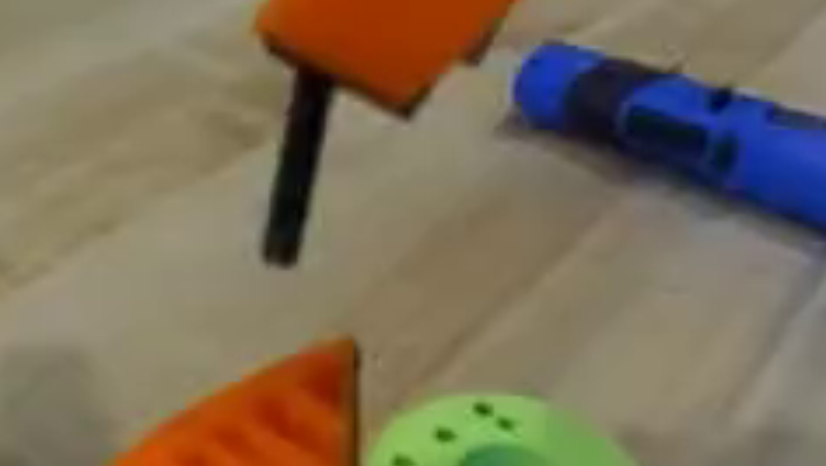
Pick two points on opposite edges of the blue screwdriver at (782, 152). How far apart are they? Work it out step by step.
True span: about 4.1 cm
Edge pixels: (766, 206), (795, 112)
Span in the image = sqrt((795 - 766)^2 + (206 - 112)^2) = 98 px
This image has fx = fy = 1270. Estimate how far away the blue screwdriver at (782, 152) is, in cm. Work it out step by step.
Depth = focal length * true span / span in the image = 1270 * 4.1 / 98 = 53.1 cm
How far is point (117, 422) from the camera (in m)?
0.403
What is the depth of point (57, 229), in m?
0.481
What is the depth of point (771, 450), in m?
0.434
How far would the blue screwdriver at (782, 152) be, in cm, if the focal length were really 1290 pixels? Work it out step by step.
Depth = focal length * true span / span in the image = 1290 * 4.1 / 98 = 54.0 cm
